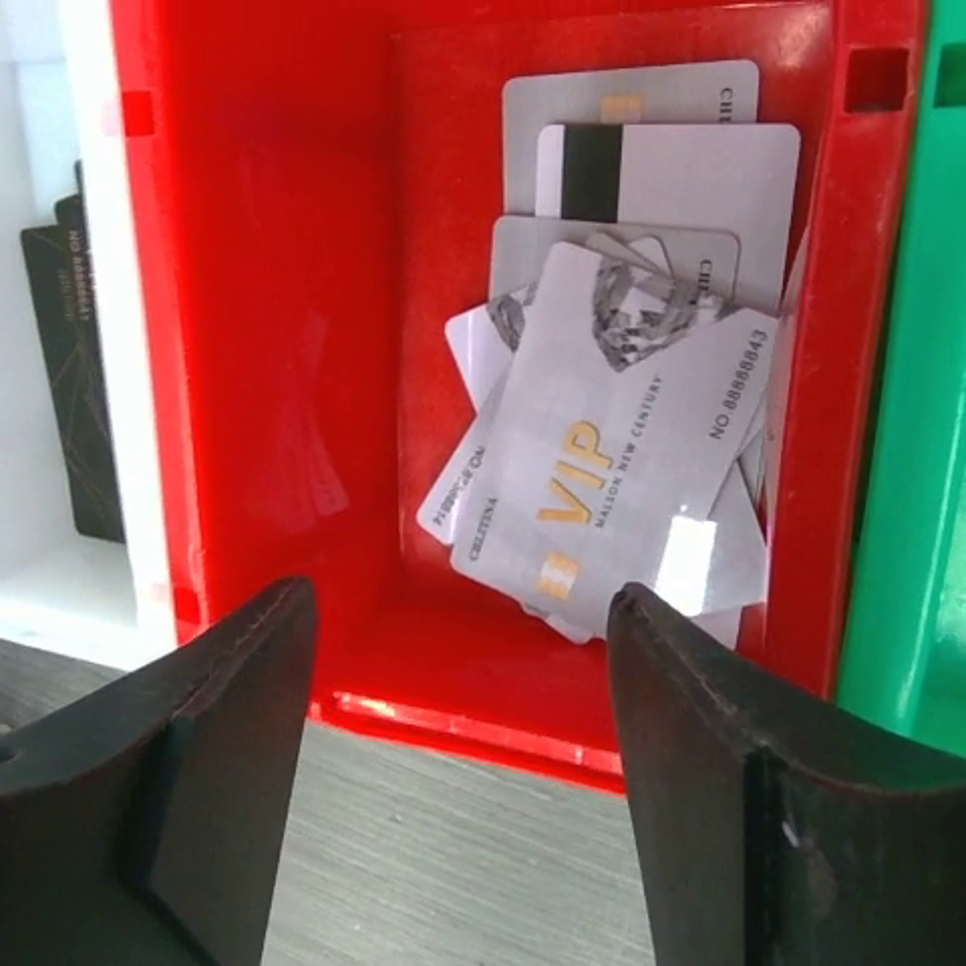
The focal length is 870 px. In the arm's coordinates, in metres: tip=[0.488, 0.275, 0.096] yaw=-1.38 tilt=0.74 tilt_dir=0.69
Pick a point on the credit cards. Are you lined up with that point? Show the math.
Credit cards: pixel (616, 431)
Going straight down, the gripper lands at: (567, 509)
Error right in the picture ≈ 0.011 m
Error up in the picture ≈ 0.019 m
Picture right, in the arm's axes = (cos(yaw), sin(yaw)) = (cos(-1.38), sin(-1.38)) = (0.190, -0.982)
Picture up, in the arm's axes = (-sin(yaw), cos(yaw)) = (0.982, 0.190)
Move = error right × picture right + error up × picture up = 0.011 × (0.190, -0.982) + 0.019 × (0.982, 0.190) = (0.021, -0.007) m
Goal = tip + move = (0.488, 0.275) + (0.021, -0.007) = (0.509, 0.268) m
Length of the move = √(0.021² + (-0.007)²) = 0.022 m
Lined up (within 0.02 m)? 0.022 ≥ 0.02, so no
